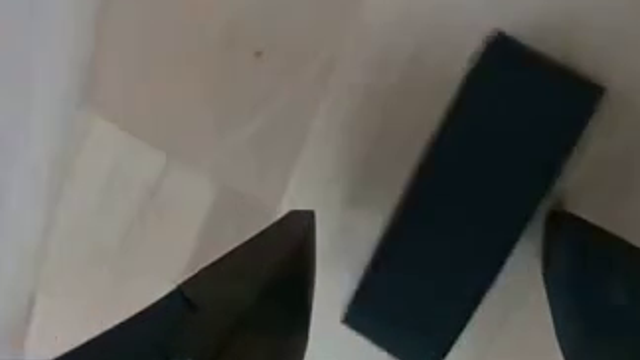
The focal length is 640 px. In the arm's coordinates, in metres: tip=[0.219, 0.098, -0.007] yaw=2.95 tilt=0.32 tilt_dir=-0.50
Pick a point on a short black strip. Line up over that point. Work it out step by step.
Short black strip: at (471, 206)
Spot straight below the gripper: (436, 240)
Gap right in the image ≈ 0.006 m
Gap up in the image ≈ 0.007 m
Image right, in the arm's axes = (cos(yaw), sin(yaw)) = (cos(2.95), sin(2.95)) = (-0.982, 0.190)
Image up, in the arm's axes = (-sin(yaw), cos(yaw)) = (-0.190, -0.982)
Move = gap right × image right + gap up × image up = 0.006 × (-0.982, 0.190) + 0.007 × (-0.190, -0.982) = (-0.007, -0.006) m
Goal = tip + move = (0.219, 0.098) + (-0.007, -0.006) = (0.212, 0.092) m
Length of the move = √((-0.007)² + (-0.006)²) = 0.009 m
Lined up before moving (within 0.02 m)? 0.009 < 0.02, so yes
